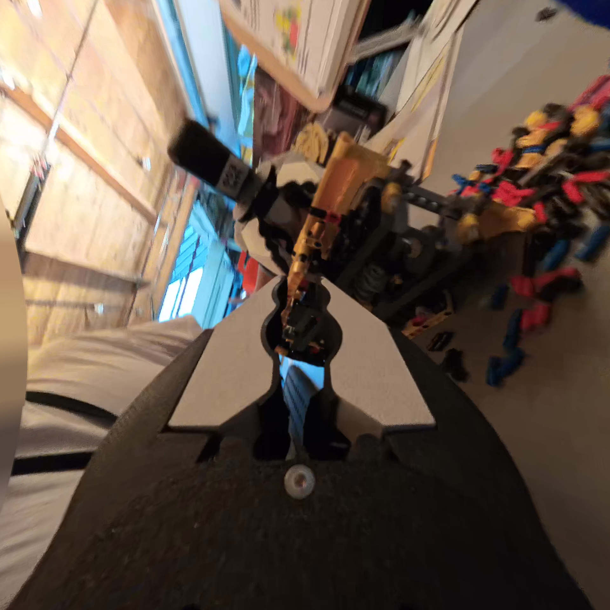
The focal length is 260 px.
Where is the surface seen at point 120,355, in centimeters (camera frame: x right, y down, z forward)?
(-24.5, 6.6, 34.0)

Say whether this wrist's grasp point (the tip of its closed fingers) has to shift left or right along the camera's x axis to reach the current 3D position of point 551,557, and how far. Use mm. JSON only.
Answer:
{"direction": "right", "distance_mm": 43}

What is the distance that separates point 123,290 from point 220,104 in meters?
4.04

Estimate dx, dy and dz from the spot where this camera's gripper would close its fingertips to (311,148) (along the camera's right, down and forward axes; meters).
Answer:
(0.015, -0.346, 0.440)

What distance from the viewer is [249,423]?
68mm

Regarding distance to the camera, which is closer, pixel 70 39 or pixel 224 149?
pixel 224 149

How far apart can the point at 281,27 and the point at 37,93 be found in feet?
10.62

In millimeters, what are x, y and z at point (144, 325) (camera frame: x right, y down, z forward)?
(-259, 34, 413)

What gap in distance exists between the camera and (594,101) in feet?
0.41

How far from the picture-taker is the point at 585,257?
0.373ft

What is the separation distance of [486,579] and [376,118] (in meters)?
0.64

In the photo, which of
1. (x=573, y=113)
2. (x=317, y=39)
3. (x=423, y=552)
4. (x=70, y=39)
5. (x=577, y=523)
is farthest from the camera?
(x=70, y=39)

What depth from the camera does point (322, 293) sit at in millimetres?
121

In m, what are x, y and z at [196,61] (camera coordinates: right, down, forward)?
(-1.788, -3.995, 4.204)

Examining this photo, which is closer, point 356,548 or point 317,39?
point 356,548

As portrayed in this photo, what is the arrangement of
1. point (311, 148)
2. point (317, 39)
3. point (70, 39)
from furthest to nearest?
point (70, 39) > point (311, 148) > point (317, 39)

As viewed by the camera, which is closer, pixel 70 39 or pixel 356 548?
pixel 356 548

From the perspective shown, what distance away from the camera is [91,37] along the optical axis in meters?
2.86

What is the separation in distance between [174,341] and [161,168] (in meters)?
5.93

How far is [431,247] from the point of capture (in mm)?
137

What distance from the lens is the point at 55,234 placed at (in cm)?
313.9

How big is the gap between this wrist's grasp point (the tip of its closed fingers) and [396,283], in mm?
60

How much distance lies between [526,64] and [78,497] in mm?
319

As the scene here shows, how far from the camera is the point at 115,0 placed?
123.02 inches

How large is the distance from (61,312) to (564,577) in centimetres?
493.4

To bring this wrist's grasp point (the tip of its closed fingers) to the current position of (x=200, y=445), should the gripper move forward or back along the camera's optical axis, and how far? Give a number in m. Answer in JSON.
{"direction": "back", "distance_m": 0.093}

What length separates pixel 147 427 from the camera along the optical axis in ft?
0.21
